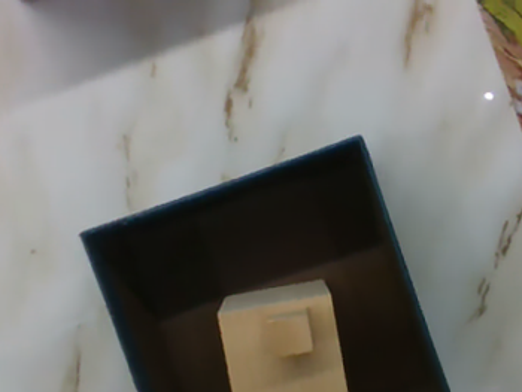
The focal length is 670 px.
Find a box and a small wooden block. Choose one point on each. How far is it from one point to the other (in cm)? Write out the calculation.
Box: pixel (288, 225), depth ≈ 39.4 cm
Small wooden block: pixel (288, 337), depth ≈ 32.0 cm
Gap across the image ≈ 5.7 cm
Depth gap = 39.4 - 32.0 = 7.4 cm
Total distance = sqrt(gap across the image^2 + depth gap^2) = sqrt(5.7^2 + 7.4^2) = 9.3 cm
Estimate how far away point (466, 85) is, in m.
0.387
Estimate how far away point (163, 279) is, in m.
0.398
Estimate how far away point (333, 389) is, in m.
0.338
